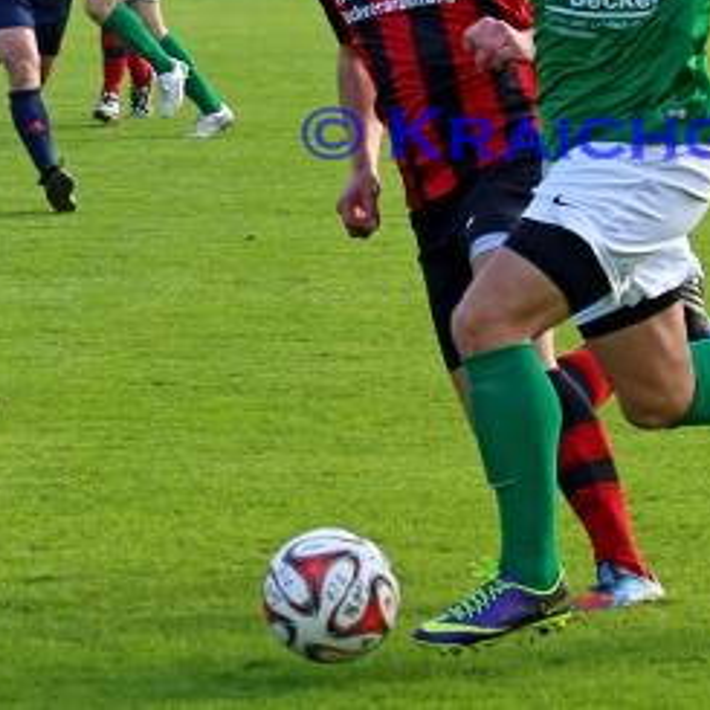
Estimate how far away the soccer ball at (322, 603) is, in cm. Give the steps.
Endpoints: (261, 594), (400, 594)
Real size ≈ 25.1 cm
Size in pixels = 400 - 261 = 139 px
Focal length ≈ 6150 px
Depth = focal length * real size / size in pixels = 6150 * 25.1 / 139 = 1110.5 cm
